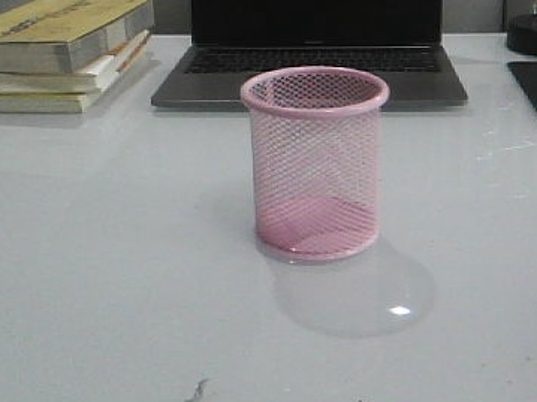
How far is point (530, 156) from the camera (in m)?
0.60
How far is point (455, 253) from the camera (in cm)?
46.4
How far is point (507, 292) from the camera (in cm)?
42.2
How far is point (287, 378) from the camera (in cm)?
35.6
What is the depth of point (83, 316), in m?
0.40
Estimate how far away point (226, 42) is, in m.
0.89
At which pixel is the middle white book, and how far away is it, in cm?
(87, 79), 69.7 cm
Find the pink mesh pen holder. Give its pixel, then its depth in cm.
(316, 126), 41.3 cm
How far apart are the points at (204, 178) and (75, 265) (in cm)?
14.1
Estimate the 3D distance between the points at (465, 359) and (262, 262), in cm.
14.7
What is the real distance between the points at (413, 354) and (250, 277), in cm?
11.8
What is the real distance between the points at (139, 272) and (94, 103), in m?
0.32
